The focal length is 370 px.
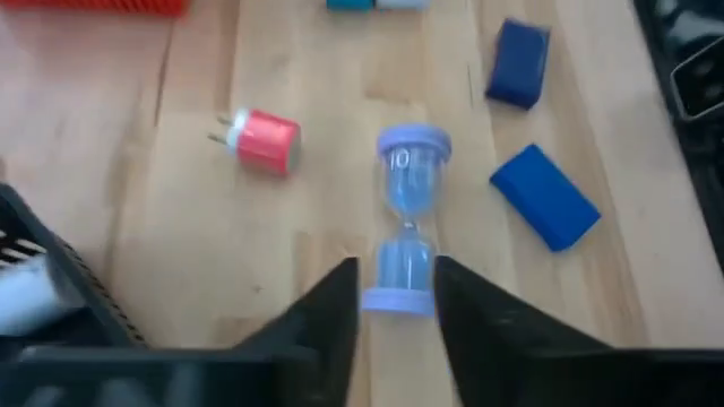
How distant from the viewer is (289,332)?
6.1 centimetres

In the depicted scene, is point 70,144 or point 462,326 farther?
point 70,144

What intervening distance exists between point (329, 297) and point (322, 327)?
1.2 centimetres

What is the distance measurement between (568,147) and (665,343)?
0.437 feet

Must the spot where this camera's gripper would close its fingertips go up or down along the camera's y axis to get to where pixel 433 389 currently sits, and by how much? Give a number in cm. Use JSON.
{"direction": "down", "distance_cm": 7.9}

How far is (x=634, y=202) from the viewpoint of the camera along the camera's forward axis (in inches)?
9.58

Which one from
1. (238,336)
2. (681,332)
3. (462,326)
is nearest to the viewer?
(462,326)

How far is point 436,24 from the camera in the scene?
0.276 metres

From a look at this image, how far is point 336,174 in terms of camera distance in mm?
230

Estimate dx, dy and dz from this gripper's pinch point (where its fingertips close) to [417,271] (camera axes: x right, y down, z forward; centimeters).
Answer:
(1.6, 1.3, 7.3)

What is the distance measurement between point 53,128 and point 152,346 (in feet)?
0.484

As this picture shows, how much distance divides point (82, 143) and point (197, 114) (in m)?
0.069

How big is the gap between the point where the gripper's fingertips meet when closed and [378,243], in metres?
0.109

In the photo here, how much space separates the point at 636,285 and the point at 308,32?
0.903ft

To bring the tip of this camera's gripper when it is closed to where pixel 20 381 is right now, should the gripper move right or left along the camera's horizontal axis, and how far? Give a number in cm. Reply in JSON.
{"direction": "left", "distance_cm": 4.3}

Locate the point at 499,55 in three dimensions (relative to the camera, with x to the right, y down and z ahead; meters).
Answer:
(0.094, -0.106, 0.255)

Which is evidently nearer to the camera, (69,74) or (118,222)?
(118,222)

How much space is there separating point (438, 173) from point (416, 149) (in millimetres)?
20

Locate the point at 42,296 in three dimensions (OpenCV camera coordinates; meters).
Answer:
(-0.145, 0.040, 0.163)

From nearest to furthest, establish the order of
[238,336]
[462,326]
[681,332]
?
[462,326] → [238,336] → [681,332]

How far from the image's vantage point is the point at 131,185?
215 mm

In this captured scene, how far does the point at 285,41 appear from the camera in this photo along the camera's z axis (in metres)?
0.258

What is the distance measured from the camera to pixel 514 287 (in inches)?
8.58

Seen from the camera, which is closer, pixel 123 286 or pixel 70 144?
pixel 123 286

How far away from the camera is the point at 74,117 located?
22.4cm

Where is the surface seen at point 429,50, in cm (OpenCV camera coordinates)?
(4.7, -11.5, 26.8)

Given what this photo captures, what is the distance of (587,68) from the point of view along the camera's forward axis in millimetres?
277
